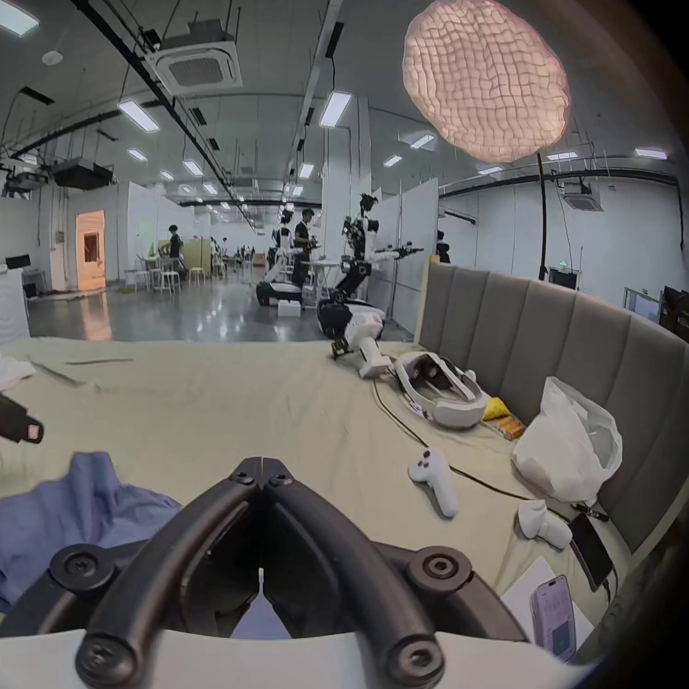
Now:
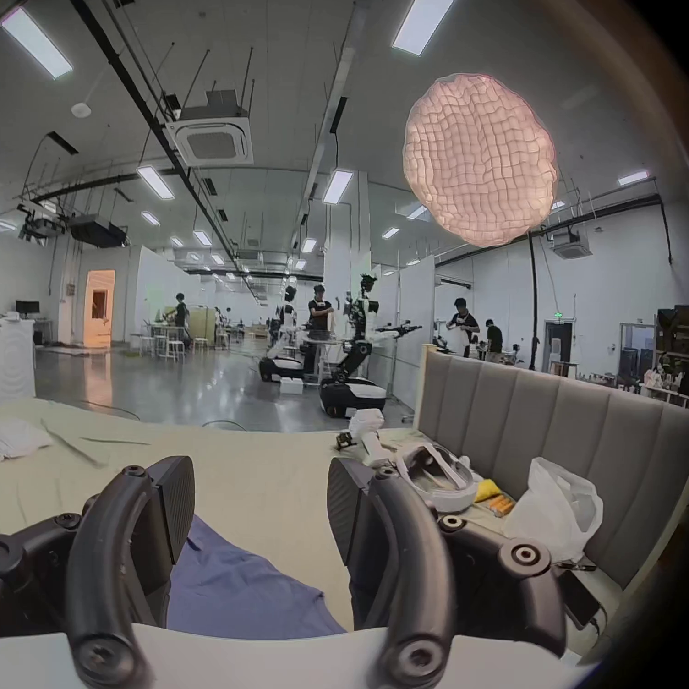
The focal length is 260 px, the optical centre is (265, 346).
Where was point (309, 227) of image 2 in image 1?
[306, 152]
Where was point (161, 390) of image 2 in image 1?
[159, 322]
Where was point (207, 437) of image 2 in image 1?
[195, 349]
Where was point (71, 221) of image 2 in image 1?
[54, 169]
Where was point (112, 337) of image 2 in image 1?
[107, 277]
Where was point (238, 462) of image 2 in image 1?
[225, 370]
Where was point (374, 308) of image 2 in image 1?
[373, 227]
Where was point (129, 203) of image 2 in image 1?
[113, 142]
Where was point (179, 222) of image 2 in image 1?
[167, 155]
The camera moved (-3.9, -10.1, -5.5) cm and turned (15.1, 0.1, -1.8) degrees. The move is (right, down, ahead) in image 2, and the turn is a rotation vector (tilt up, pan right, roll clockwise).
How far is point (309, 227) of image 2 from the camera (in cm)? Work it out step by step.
Same point in image 1: (306, 152)
Lens distortion: too large to triangulate
Depth by eye ≈ 676.0 cm
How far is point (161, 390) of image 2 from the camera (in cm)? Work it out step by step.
Same point in image 1: (159, 322)
Lens distortion: small
Without the rotation = (159, 322) rotated by (-15.1, -0.1, 1.8) degrees = (157, 388)
Shift in x = 157 − 161 = -4 px, too small to triangulate
Depth by eye ≈ 320.6 cm
